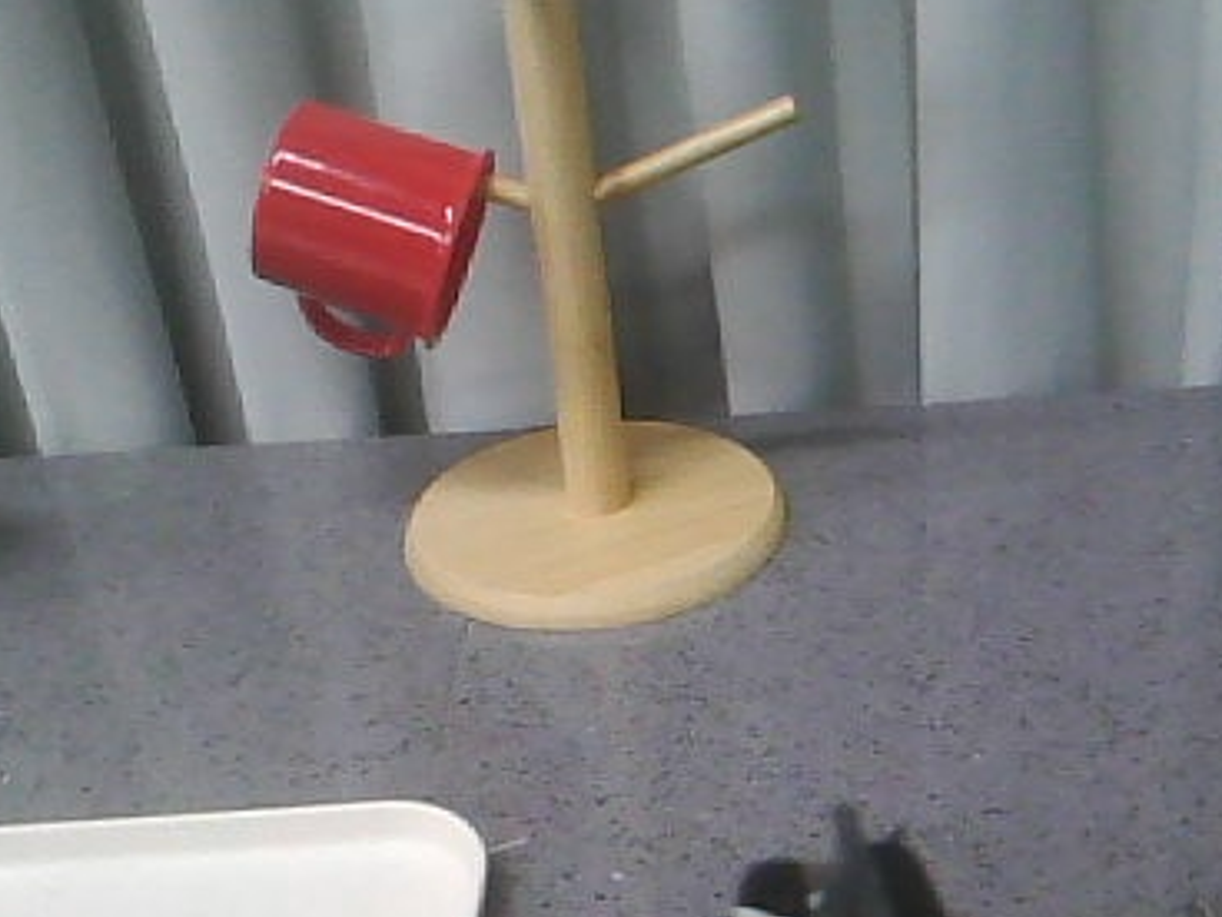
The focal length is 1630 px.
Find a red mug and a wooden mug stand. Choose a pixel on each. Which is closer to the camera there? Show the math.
Red mug: at (366, 214), depth ≈ 55.0 cm
Wooden mug stand: at (602, 519), depth ≈ 63.6 cm
Comparison: 55.0 < 63.6
Answer: red mug
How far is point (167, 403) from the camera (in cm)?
73.6
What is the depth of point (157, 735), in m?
0.545
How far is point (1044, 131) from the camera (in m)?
0.682
